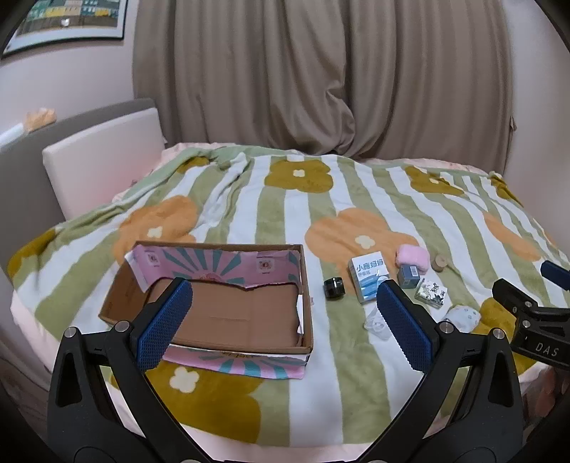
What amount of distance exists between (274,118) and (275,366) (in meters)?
1.003

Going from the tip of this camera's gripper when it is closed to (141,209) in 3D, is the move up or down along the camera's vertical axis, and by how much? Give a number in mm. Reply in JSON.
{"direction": "up", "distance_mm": 59}

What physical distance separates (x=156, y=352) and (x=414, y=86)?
127.0 centimetres

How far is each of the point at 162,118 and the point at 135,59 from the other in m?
0.430

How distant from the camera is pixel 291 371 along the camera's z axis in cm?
25.0

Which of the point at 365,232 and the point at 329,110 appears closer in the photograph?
the point at 365,232

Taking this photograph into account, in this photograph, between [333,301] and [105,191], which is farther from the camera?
[105,191]

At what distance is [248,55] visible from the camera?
826mm

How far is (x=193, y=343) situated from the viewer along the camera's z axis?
8.30 inches

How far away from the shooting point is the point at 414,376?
0.219m

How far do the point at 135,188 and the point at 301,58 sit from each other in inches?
32.89

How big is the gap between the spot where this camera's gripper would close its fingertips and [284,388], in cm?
22.6

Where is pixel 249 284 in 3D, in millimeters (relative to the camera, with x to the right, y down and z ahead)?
(-64, 120, 375)

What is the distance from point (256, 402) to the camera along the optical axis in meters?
0.215

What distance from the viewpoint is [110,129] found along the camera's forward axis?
61.2cm

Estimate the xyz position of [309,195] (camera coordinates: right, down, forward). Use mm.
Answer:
(72, -66, 661)

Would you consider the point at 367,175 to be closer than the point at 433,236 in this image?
No

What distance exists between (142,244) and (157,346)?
35.8 centimetres

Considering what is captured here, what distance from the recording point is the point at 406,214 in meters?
0.571

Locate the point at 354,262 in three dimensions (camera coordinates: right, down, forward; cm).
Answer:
(12.9, 8.4, 38.8)

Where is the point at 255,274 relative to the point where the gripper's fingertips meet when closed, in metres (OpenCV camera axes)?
(-0.050, 0.062, 0.234)

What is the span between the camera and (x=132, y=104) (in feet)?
2.533

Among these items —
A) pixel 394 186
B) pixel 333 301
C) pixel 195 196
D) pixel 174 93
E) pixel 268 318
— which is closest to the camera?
pixel 268 318

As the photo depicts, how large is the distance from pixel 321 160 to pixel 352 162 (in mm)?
131

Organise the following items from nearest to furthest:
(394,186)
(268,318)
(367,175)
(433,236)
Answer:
1. (268,318)
2. (433,236)
3. (394,186)
4. (367,175)

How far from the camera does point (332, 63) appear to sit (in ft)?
2.489

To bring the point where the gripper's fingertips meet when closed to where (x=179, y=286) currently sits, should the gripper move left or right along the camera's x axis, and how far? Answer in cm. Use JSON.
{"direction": "left", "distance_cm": 5.1}
